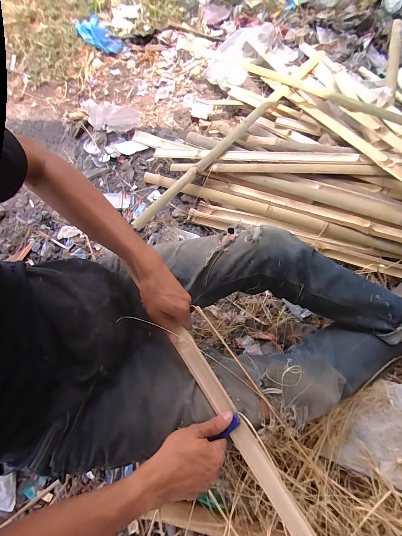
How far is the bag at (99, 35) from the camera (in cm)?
109.8
